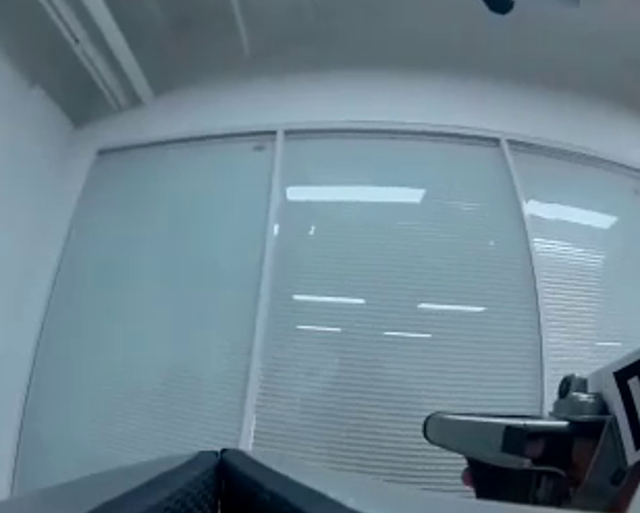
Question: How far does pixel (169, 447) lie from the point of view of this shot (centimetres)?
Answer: Around 95.7 cm.

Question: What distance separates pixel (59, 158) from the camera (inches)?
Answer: 59.3 in or so.

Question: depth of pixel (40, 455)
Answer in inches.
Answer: The camera is 33.9 in from pixel (40, 455).

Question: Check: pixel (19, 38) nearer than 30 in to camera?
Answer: No

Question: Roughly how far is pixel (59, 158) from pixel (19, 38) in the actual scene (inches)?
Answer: Around 31.8 in.

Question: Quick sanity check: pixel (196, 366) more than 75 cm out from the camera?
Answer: Yes

